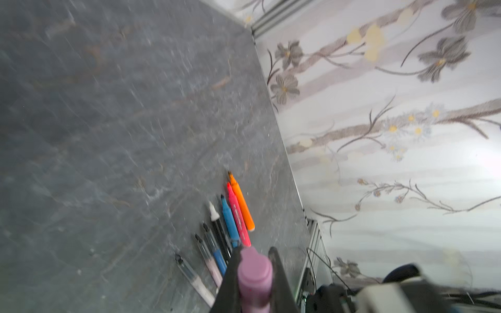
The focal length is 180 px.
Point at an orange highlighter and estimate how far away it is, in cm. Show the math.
Location: (246, 214)
Opposite edges: (229, 171), (252, 231)
Size in the image = sqrt((252 - 229)**2 + (231 - 171)**2) = 64 px
Physical size ~ 12.0 cm
Depth = focal length * physical size / size in the image = 180 * 12.0 / 64 = 33.8 cm
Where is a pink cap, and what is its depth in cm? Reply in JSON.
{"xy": [254, 272], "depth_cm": 6.7}
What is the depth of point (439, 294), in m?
0.107
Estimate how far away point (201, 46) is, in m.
0.343
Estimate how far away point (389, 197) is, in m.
0.594
